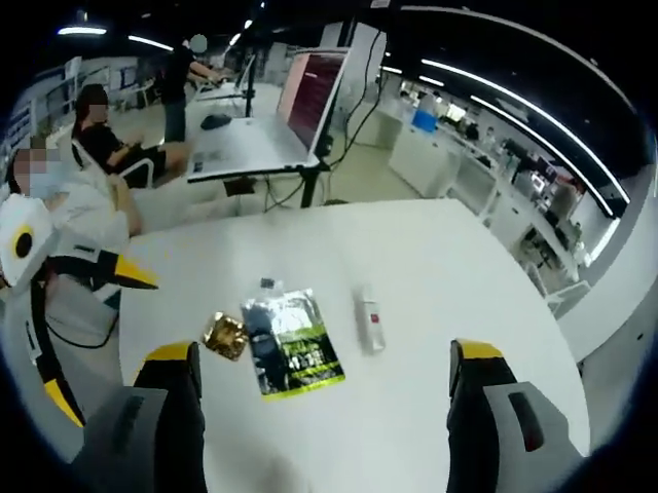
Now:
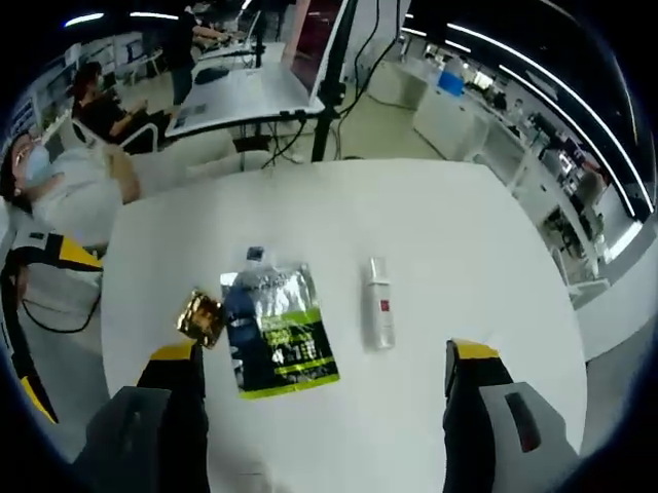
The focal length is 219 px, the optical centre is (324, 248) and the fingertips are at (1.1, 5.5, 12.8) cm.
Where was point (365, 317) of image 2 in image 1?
[360, 329]
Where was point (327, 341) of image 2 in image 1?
[332, 349]
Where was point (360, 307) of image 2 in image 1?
[355, 322]
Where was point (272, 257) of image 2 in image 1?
[281, 284]
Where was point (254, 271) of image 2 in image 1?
[268, 297]
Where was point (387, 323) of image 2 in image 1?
[377, 331]
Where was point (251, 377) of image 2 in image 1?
[273, 382]
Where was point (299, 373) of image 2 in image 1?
[312, 376]
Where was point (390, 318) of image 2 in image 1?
[380, 328]
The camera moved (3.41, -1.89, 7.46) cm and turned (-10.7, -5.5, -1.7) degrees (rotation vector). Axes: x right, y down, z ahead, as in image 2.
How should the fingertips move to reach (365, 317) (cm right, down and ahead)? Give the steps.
Same point in image 1: (360, 329)
Lens distortion: too large to triangulate
Depth ~ 27.0 cm
Right of the camera ~ 5.3 cm
Down from the camera ~ 9.1 cm
From the fingertips = (right, down, depth) - fingertips = (5.3, 9.1, 27.0) - (1.1, 5.5, 12.8) = (4.2, 3.6, 14.2) cm
Between the fingers? no
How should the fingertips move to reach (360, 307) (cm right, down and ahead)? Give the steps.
Same point in image 1: (355, 322)
Lens distortion: too large to triangulate
Depth ~ 27.7 cm
Right of the camera ~ 4.7 cm
Down from the camera ~ 7.8 cm
From the fingertips = (right, down, depth) - fingertips = (4.7, 7.8, 27.7) - (1.1, 5.5, 12.8) = (3.6, 2.3, 14.9) cm
Between the fingers? no
